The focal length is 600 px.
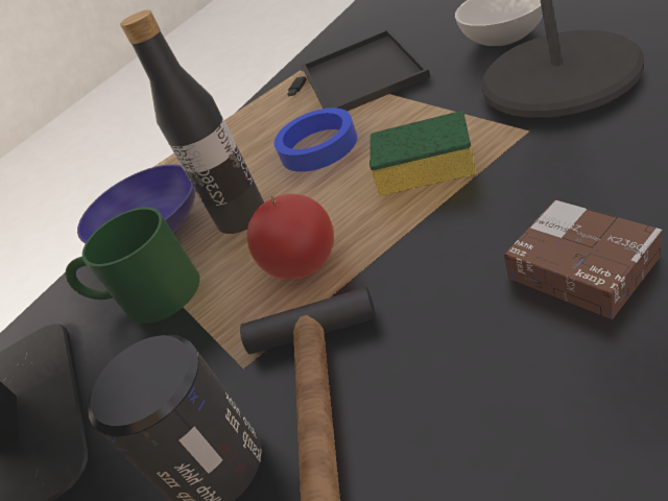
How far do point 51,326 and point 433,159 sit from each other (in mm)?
421

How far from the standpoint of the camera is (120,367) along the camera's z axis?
14.95 inches

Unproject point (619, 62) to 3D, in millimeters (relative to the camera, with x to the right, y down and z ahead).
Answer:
(299, -197, 627)

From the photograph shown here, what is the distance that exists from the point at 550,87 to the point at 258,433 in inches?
18.15

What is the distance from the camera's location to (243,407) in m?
0.468

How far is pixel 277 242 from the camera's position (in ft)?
1.679

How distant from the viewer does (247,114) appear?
0.864 meters

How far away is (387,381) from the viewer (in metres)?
0.444

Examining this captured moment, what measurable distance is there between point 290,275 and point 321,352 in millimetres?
96

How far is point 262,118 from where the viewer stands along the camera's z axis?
838 mm

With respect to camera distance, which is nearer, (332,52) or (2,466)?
(2,466)

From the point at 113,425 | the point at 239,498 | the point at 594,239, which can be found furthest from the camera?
the point at 594,239

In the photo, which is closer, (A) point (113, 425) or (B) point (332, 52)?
(A) point (113, 425)

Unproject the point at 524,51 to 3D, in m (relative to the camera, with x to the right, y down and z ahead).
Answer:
(0.225, -0.235, 0.707)

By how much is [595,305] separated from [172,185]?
1.664ft

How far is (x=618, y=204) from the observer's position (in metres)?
0.503

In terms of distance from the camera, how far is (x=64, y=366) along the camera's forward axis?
1.833 feet
